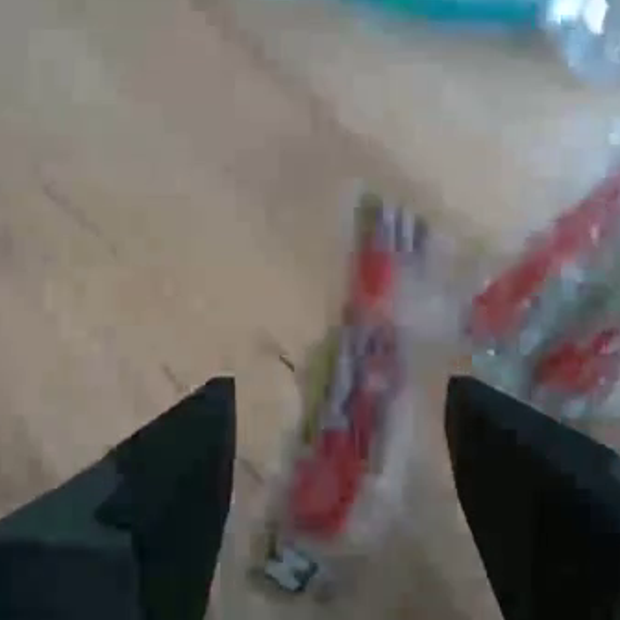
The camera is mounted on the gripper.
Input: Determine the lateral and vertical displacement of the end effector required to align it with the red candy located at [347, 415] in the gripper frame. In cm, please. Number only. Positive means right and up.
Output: [0.0, -0.6]
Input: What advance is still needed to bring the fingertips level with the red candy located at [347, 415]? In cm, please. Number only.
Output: 0.8
